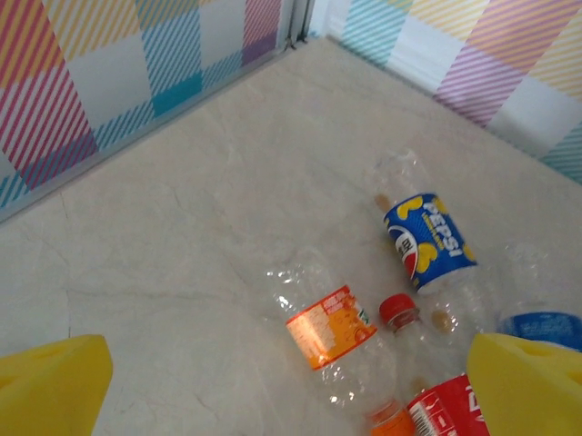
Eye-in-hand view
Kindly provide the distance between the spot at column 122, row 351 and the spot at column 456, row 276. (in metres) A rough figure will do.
About 0.27 m apart.
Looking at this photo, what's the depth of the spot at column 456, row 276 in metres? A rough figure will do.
It's 0.30 m away.
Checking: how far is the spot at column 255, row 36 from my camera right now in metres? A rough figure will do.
It's 0.55 m away.
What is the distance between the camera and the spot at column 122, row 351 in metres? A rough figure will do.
0.27 m, roughly.
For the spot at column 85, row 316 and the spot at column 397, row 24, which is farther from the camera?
The spot at column 397, row 24 lies farther out.
